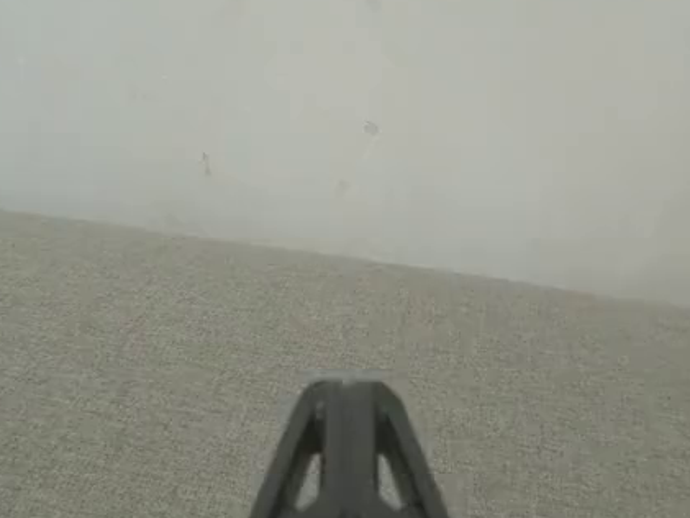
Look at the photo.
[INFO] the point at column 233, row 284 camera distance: 44.8 cm
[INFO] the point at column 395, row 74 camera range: 55.9 cm
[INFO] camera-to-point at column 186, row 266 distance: 46.4 cm
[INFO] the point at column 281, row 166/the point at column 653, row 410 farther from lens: The point at column 281, row 166
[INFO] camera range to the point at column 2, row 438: 31.6 cm
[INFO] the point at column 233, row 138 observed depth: 60.5 cm
